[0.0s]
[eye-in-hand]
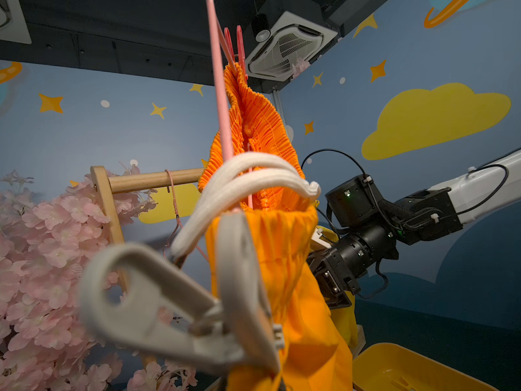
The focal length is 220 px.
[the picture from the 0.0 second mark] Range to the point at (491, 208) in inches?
12.6 in

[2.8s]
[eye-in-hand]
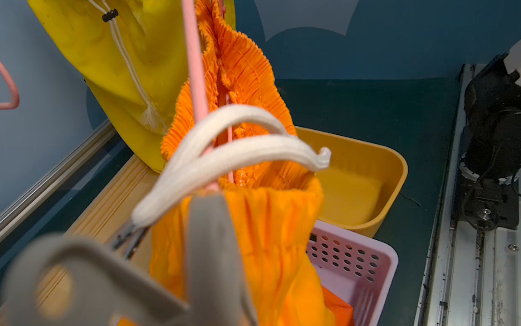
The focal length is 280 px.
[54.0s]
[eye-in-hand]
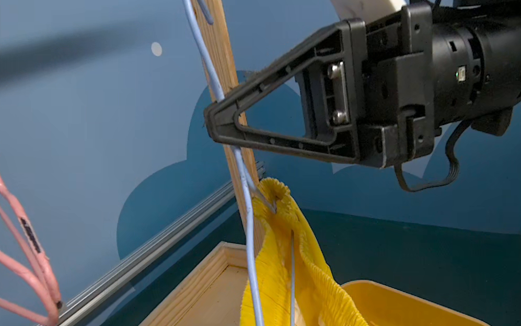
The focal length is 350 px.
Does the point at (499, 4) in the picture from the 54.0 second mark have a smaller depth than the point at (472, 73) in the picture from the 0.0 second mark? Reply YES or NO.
YES

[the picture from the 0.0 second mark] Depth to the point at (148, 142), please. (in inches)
26.3 in

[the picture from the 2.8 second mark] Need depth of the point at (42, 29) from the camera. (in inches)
21.3 in

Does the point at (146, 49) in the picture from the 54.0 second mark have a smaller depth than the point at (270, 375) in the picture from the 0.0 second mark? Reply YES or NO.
NO

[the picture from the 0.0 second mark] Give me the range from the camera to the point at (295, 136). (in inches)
39.5 in

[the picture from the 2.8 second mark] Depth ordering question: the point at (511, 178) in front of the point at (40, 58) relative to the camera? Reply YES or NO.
YES

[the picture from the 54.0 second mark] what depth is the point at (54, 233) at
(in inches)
24.2 in

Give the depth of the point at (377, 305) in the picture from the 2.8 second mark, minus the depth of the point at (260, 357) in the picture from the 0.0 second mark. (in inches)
8.6 in

